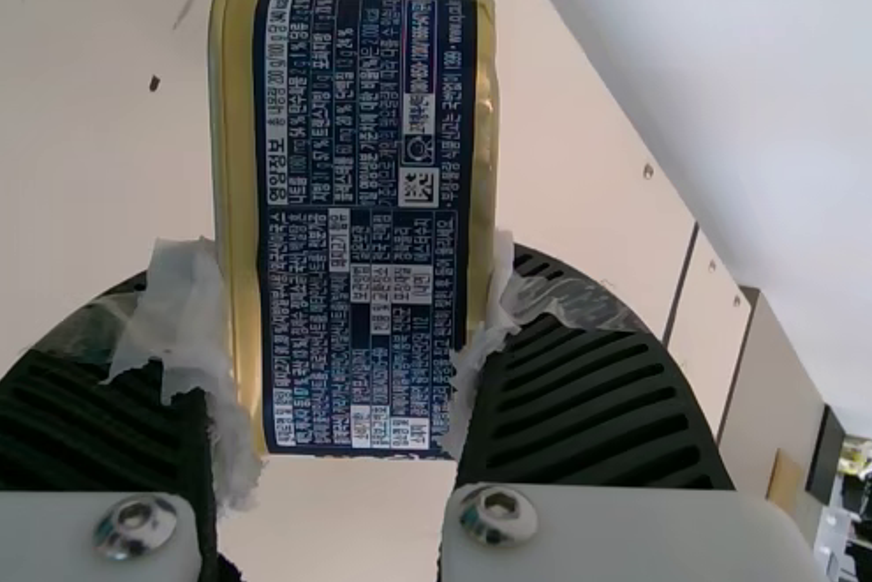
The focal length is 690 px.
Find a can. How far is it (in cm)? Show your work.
Location: (356, 104)
Opposite edges: (215, 216), (494, 216)
Apparent size = 494 - 215 = 279 px
True size ~ 4.6 cm
Distance = focal length * true size / apparent size = 690 * 4.6 / 279 = 11.4 cm
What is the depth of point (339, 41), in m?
0.11
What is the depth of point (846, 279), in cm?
86.8
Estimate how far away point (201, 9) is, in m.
0.31
